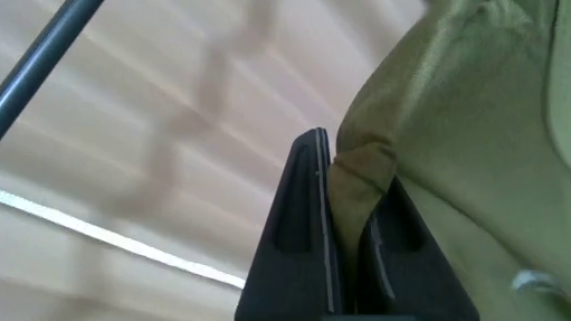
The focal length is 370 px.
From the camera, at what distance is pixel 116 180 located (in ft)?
2.051

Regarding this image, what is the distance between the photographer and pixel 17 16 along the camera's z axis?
0.508m

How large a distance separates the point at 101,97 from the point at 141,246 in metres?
0.261

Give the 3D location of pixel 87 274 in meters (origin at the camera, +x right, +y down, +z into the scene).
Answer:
(-0.330, 0.190, 0.622)

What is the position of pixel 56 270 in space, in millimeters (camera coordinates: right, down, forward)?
(-365, 175, 597)

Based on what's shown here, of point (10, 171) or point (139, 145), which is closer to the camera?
point (10, 171)

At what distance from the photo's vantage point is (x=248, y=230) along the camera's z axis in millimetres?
811

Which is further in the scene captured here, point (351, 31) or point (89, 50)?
point (351, 31)

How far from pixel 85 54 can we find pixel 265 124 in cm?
35.0

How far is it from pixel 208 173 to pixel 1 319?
1.225 feet

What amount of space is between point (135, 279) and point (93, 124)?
0.921 feet

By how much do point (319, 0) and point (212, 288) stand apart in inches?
25.66

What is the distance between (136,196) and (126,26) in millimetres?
283

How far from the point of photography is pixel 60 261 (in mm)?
591

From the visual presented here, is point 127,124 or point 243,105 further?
point 243,105

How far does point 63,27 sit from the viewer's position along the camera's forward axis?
0.420 meters

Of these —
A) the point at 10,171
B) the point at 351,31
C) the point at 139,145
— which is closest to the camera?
the point at 10,171

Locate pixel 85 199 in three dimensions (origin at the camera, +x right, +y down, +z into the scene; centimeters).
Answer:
(-31.4, 6.1, 58.5)

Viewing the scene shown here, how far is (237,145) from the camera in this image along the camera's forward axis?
2.488 feet

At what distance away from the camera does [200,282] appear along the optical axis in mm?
730

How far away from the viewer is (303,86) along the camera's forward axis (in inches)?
32.83

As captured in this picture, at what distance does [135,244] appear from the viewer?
642 mm

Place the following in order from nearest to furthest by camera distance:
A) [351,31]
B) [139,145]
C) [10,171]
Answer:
[10,171], [139,145], [351,31]
